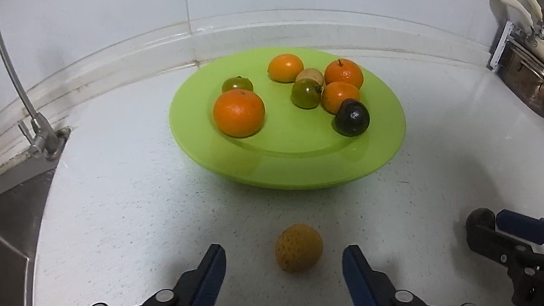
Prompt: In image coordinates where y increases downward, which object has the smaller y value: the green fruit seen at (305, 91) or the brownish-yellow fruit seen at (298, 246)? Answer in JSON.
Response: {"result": "the green fruit"}

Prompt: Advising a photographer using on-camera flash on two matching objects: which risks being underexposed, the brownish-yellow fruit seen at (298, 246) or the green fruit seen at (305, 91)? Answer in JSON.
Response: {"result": "the green fruit"}

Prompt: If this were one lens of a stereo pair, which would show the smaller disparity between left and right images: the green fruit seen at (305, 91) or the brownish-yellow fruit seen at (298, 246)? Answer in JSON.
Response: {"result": "the green fruit"}

